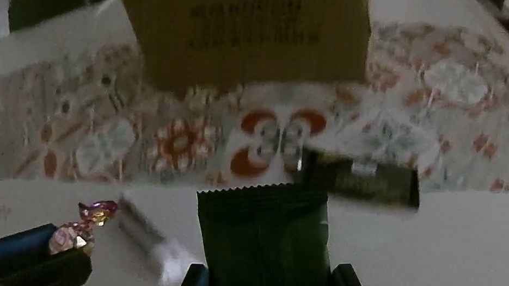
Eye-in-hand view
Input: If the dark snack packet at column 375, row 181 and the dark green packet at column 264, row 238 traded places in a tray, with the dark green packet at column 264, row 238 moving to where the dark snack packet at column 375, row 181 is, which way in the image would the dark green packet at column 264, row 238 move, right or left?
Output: right
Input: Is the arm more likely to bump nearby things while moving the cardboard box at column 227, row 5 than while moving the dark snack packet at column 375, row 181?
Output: yes
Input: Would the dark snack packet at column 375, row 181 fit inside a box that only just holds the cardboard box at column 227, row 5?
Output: yes
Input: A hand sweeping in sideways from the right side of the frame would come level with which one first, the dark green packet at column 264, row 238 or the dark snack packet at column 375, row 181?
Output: the dark snack packet
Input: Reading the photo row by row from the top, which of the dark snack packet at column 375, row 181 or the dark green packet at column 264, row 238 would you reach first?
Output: the dark snack packet
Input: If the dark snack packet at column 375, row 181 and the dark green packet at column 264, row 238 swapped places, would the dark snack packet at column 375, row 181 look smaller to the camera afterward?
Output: no
